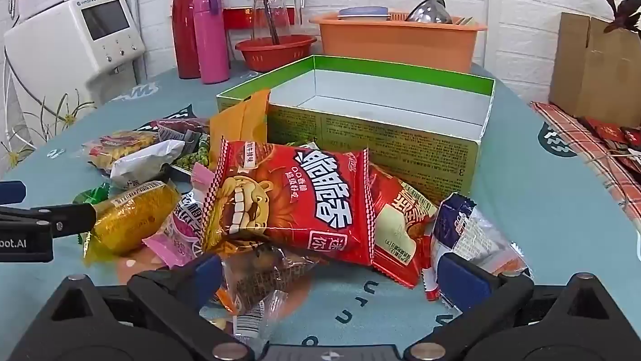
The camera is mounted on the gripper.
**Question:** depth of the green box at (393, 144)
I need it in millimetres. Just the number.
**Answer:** 276

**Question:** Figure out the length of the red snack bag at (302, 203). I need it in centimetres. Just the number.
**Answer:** 10.7

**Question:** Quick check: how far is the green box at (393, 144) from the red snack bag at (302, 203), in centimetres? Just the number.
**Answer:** 10.8

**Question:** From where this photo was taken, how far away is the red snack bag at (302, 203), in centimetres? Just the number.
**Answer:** 20.3

